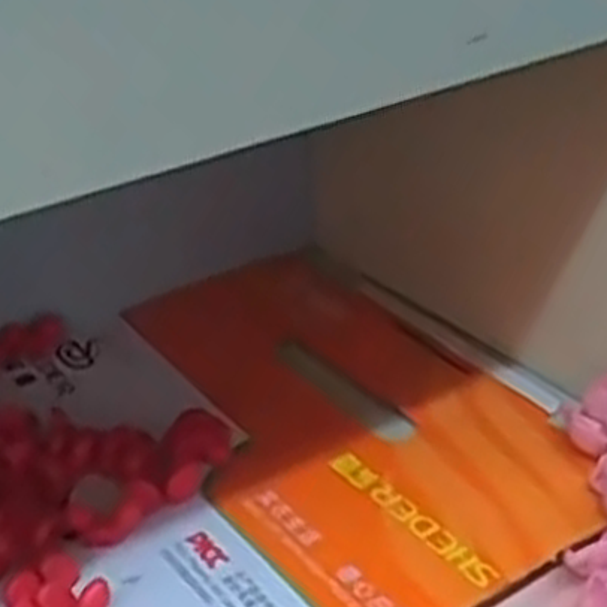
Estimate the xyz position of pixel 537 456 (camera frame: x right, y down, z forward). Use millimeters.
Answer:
(106, 69, 527)

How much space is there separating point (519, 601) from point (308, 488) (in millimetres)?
108

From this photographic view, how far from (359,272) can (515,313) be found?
0.12m

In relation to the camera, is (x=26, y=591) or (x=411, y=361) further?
(x=411, y=361)

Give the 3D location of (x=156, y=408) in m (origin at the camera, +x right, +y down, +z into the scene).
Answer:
(-0.075, 0.054, 0.601)

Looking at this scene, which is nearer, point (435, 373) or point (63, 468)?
point (63, 468)

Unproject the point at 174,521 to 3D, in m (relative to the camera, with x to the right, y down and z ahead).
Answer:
(-0.056, 0.094, 0.511)

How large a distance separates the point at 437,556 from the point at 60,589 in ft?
0.50

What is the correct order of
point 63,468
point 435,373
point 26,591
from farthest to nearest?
1. point 435,373
2. point 63,468
3. point 26,591

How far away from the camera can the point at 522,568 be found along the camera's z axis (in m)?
0.47

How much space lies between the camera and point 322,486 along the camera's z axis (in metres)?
0.53

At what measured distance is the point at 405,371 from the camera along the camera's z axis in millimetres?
602

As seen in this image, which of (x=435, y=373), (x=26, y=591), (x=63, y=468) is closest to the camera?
(x=26, y=591)

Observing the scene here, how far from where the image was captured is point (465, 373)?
59.5cm

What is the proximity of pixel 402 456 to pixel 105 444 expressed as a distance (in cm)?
13.8

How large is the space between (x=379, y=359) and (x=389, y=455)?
0.08 metres

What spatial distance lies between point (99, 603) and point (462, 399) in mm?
207

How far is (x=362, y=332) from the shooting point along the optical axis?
25.15 inches

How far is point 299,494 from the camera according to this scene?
0.52 meters

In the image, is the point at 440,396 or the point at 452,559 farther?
the point at 440,396

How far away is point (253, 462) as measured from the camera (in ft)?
1.81

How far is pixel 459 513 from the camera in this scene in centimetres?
50.0

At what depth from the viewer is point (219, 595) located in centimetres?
47.0
